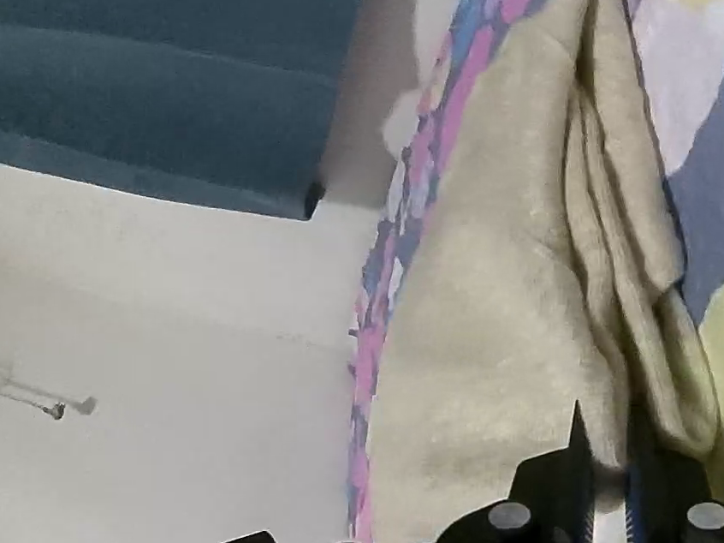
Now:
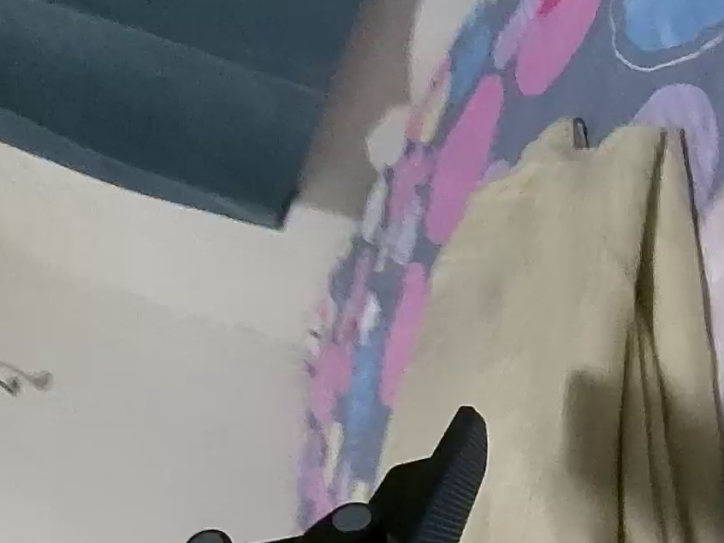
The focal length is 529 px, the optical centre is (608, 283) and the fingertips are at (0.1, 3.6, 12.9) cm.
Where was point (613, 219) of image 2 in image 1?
[557, 19]
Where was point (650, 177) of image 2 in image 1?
out of view
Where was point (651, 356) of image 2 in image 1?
[587, 114]
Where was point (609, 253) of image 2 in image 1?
[553, 39]
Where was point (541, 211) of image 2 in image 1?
[509, 61]
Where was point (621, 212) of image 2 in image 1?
[564, 15]
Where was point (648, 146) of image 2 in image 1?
out of view
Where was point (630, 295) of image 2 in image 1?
[571, 66]
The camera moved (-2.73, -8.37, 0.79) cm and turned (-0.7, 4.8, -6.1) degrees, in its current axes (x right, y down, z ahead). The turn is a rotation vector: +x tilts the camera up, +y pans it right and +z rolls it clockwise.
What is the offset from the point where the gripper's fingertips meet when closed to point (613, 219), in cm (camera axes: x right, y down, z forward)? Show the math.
Same point in image 1: (557, 19)
Lens distortion: too large to triangulate
Estimated depth ~ 19.2 cm
Right of the camera = (x - centre x) * depth / focal length = (613 - 608) * 19.2 / 529 = 0.2 cm
Down from the camera = (y - centre y) * depth / focal length = (219 - 283) * 19.2 / 529 = -2.3 cm
From the fingertips = (right, down, depth) - fingertips = (0.2, -2.3, 19.2) - (0.1, 3.6, 12.9) = (0.1, -5.9, 6.3) cm
Would closing now pinch that exact spot? no
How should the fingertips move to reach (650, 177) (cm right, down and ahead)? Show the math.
Same point in image 1: out of view, so can't triangulate
Estimated depth ~ 19.3 cm
Right of the camera = (x - centre x) * depth / focal length = (650 - 608) * 19.3 / 529 = 1.5 cm
Down from the camera = (y - centre y) * depth / focal length = (177 - 283) * 19.3 / 529 = -3.9 cm
From the fingertips = (right, down, depth) - fingertips = (1.5, -3.9, 19.3) - (0.1, 3.6, 12.9) = (1.4, -7.5, 6.4) cm
Would closing now pinch that exact spot? no
